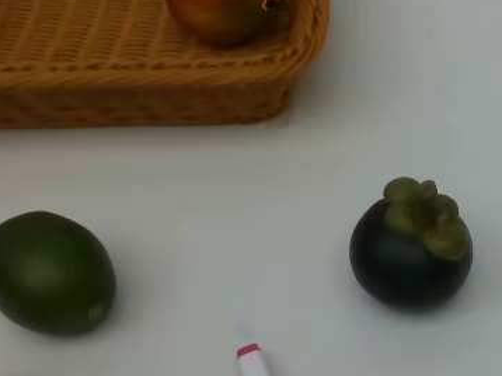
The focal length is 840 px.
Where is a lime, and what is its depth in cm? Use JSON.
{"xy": [45, 270], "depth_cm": 40.6}
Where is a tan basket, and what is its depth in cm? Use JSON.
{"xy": [42, 27], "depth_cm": 61.7}
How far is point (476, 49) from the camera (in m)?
0.57
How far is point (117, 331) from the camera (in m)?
0.44
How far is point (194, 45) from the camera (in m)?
0.59
